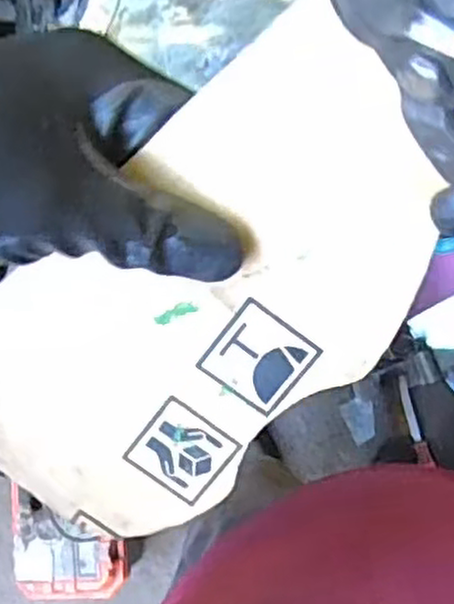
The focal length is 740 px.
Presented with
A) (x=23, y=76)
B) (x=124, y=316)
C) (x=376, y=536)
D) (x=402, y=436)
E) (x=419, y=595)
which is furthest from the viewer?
(x=402, y=436)

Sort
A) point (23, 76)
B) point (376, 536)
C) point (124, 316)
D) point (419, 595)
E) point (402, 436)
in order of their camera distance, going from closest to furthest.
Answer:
point (23, 76), point (124, 316), point (419, 595), point (376, 536), point (402, 436)

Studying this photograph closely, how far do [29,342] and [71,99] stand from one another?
9.4 centimetres

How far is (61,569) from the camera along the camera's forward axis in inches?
48.85

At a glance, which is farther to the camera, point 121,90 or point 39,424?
point 39,424

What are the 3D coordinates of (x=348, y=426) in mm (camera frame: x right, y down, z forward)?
(234, 240, 1390)

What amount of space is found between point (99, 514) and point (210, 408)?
0.07 m

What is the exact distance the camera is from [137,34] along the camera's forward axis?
1.410ft

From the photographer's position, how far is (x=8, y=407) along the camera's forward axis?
29.0 centimetres

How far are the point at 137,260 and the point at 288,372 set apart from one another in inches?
3.00

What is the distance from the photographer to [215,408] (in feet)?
0.94

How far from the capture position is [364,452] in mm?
1382

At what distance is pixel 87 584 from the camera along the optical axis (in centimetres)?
123.2

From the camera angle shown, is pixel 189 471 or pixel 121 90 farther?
pixel 189 471

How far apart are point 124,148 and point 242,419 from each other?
111 millimetres

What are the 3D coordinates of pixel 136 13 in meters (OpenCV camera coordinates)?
(-0.051, -0.161, 0.430)

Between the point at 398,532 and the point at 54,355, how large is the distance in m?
0.22

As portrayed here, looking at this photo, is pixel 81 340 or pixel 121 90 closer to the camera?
pixel 121 90

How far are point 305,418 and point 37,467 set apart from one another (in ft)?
3.75

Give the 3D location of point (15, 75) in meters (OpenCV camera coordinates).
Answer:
(-0.064, -0.068, 0.230)

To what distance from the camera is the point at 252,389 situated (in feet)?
0.93

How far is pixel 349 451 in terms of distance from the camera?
4.551 feet

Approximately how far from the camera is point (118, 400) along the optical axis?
28.9 cm
